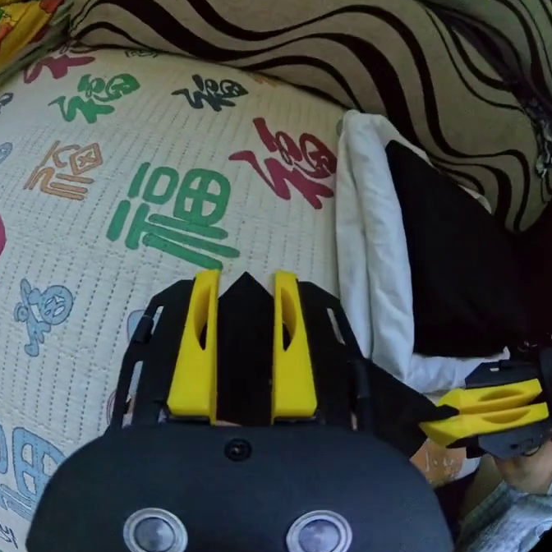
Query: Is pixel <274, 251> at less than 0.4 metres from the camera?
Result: yes
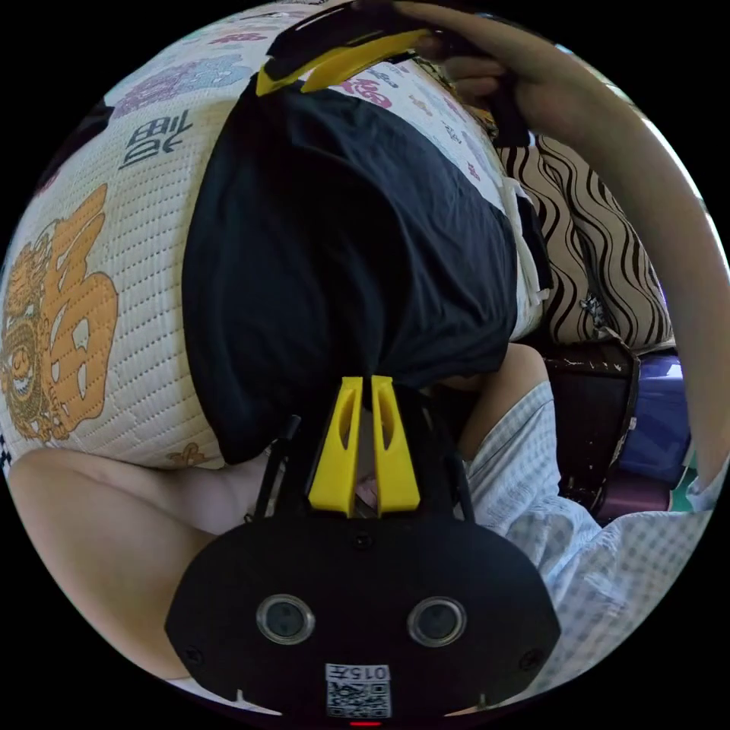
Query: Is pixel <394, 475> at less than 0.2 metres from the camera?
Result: yes
